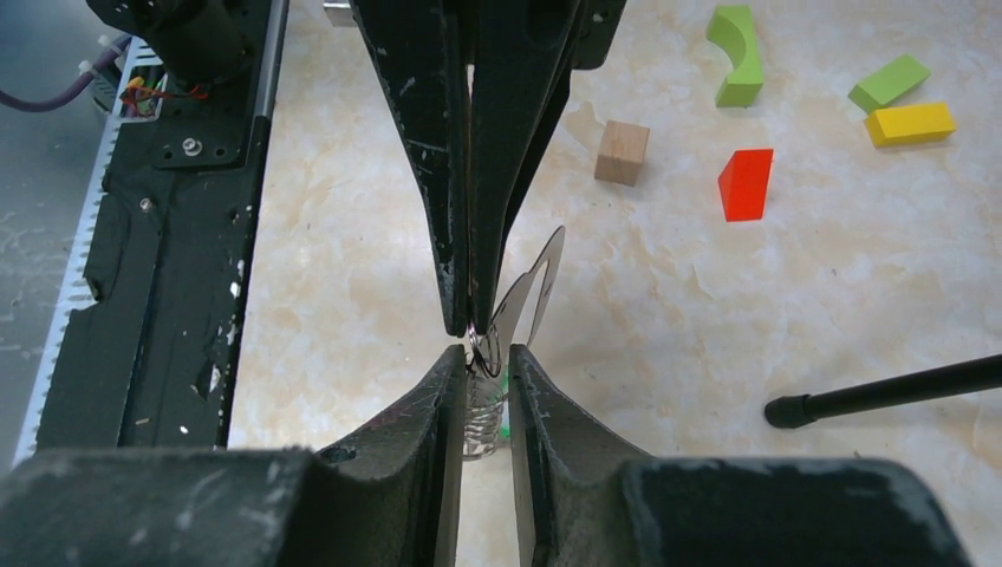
What is the real-world size of the red wedge block at its longest? Measure in inches. Answer: 1.9 in
Tell me how far into the scene the red wedge block sits, measured from the camera. Measure in inches. Answer: 13.4 in
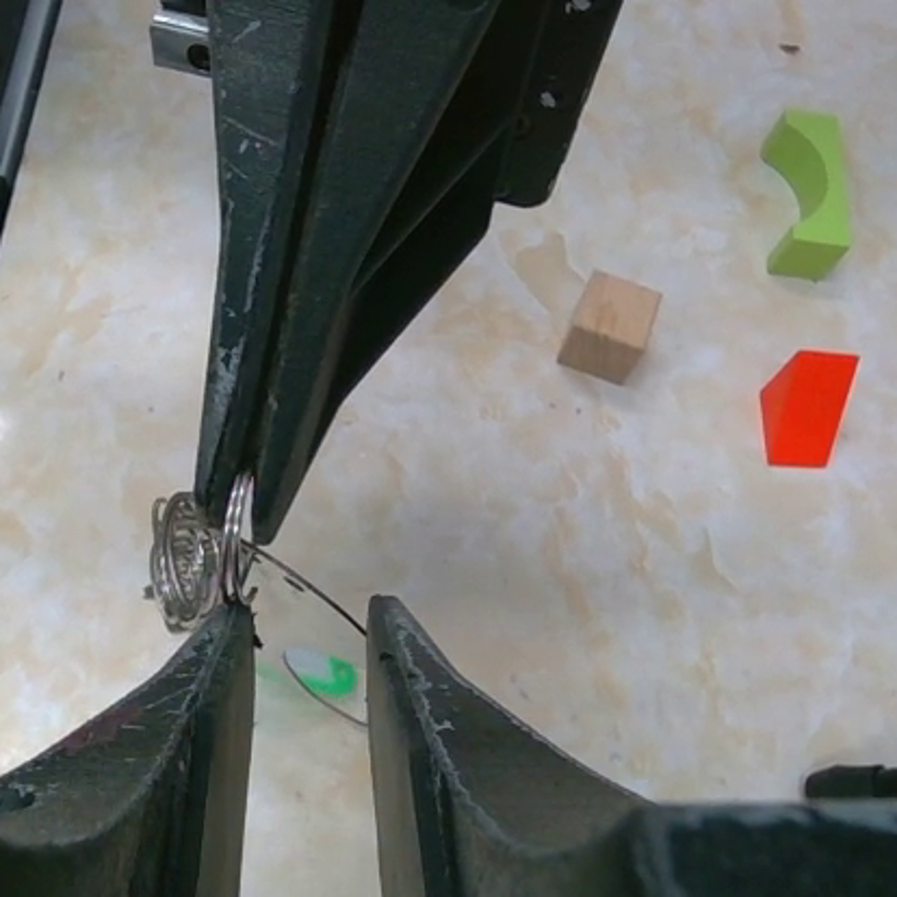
Tell me how far into the scene the pale wooden cube sits, measured from the camera. Measure in inches. Answer: 14.8 in
